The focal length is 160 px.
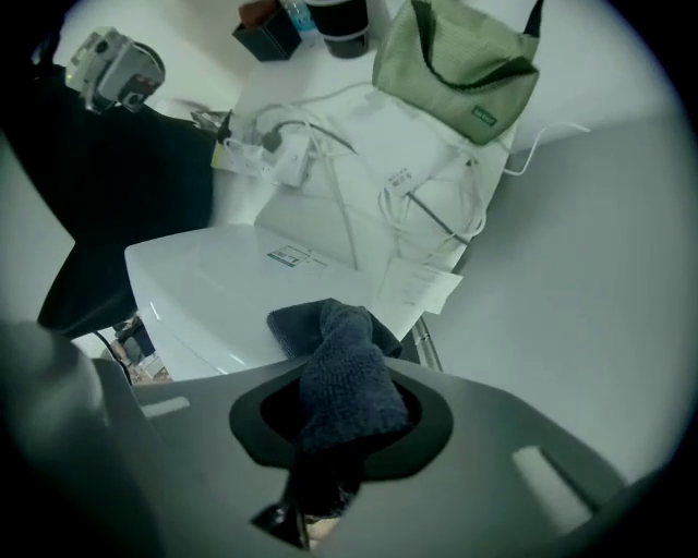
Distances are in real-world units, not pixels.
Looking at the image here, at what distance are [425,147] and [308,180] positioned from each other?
223 millimetres

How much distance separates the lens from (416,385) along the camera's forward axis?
0.064 metres

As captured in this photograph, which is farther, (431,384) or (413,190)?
(413,190)

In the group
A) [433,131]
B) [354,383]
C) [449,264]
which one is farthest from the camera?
[449,264]

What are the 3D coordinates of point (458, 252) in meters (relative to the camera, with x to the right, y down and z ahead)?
(0.206, -0.043, 0.274)

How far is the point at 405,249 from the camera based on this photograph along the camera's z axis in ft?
0.977

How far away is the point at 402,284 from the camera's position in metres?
0.319

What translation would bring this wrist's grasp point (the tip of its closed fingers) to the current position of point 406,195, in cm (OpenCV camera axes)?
(10.7, -19.3, 15.7)

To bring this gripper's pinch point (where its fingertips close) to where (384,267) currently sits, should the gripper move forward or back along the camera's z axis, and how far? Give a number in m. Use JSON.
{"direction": "forward", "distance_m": 0.211}

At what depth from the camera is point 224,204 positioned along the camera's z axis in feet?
1.117

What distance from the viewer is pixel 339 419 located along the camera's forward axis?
5.2 cm

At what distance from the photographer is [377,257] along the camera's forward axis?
0.314 meters

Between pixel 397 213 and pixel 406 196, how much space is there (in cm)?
3.3

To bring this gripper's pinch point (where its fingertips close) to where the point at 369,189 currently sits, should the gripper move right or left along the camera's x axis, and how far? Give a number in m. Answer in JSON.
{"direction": "right", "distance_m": 0.044}

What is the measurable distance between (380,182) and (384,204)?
39mm

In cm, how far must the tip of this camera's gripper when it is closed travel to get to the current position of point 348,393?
4.8

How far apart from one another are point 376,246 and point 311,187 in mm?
173

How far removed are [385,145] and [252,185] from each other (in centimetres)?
29.1

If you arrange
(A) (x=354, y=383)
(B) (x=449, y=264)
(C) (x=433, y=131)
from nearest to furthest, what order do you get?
(A) (x=354, y=383)
(C) (x=433, y=131)
(B) (x=449, y=264)

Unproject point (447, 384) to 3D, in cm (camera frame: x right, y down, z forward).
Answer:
(4.7, 5.2, 6.3)

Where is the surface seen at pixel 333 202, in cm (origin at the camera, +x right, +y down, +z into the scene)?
(-3.0, -14.1, 30.0)

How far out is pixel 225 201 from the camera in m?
0.336

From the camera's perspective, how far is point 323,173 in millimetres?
282

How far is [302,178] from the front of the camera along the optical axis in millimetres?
288

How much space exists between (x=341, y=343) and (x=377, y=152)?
0.970ft

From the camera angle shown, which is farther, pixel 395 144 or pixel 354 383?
pixel 395 144
